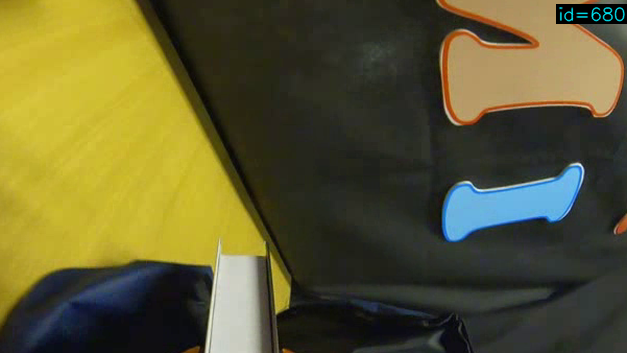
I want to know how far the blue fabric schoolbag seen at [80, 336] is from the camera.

130 mm

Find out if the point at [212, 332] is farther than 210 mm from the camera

no

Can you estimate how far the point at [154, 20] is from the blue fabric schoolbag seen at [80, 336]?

445 mm

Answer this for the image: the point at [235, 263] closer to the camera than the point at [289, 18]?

yes

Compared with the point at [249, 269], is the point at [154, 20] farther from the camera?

yes

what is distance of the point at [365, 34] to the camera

331 mm

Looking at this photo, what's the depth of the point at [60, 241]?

183 mm

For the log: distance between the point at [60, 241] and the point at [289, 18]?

331 mm

